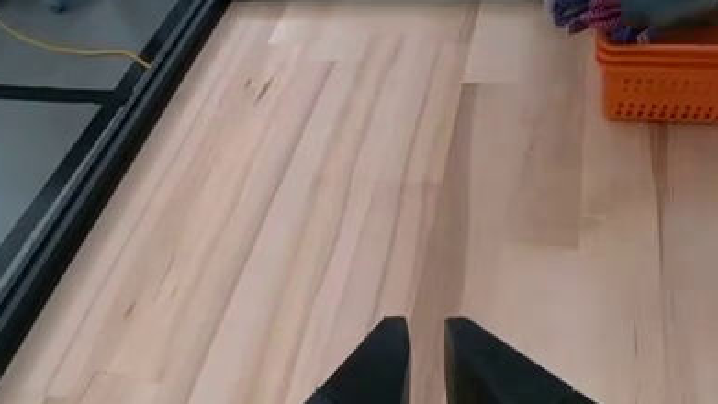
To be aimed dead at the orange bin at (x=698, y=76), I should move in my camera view up.
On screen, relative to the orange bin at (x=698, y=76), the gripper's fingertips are lower.
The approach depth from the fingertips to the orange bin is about 28.2 cm.
